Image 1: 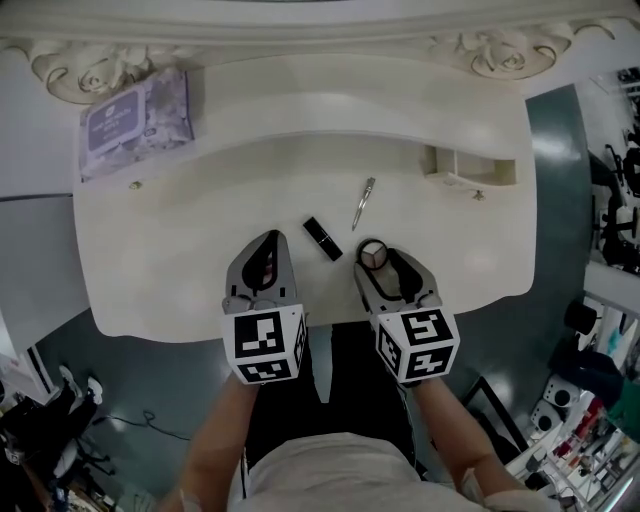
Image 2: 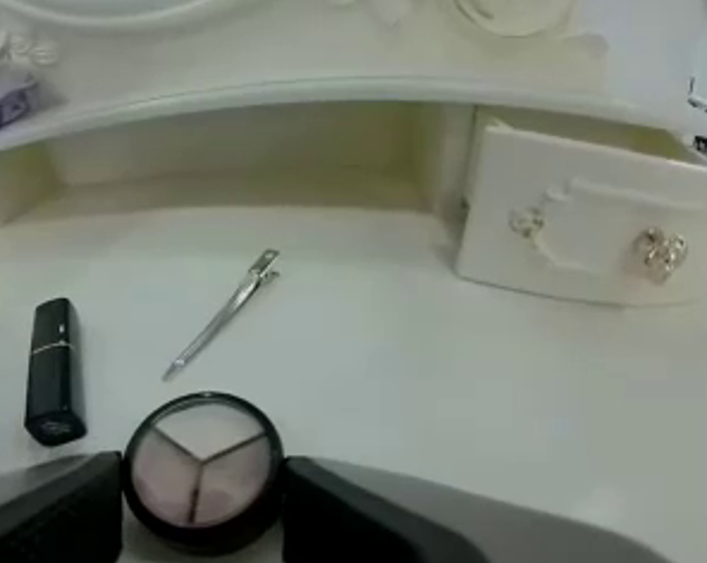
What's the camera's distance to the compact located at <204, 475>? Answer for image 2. About 8.8 cm
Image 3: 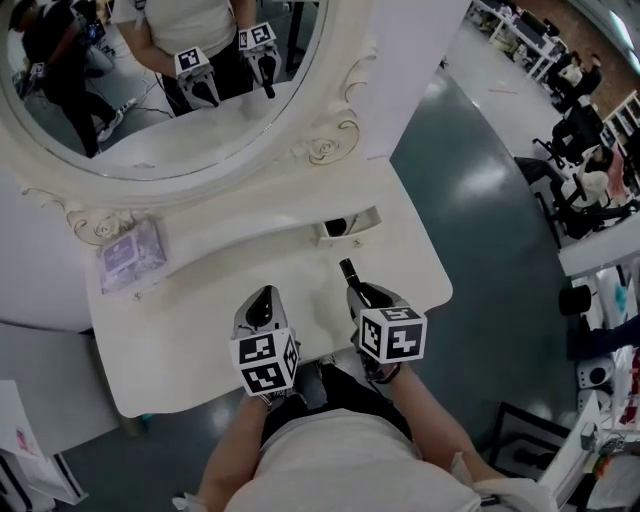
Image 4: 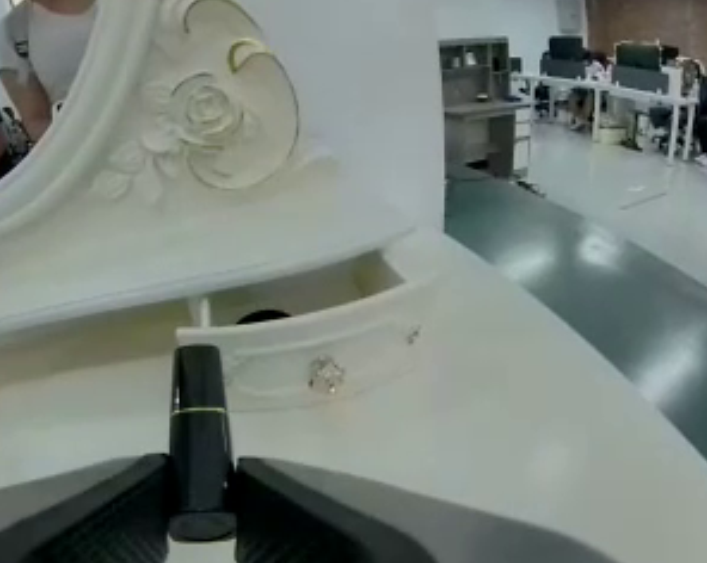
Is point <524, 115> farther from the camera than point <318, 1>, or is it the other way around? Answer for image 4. Point <524, 115>
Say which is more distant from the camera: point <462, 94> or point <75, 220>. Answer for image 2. Point <75, 220>
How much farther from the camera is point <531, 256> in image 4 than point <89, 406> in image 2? 209.1 cm
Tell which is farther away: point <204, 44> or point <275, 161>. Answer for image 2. Point <275, 161>
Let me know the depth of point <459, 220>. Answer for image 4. About 260.5 cm
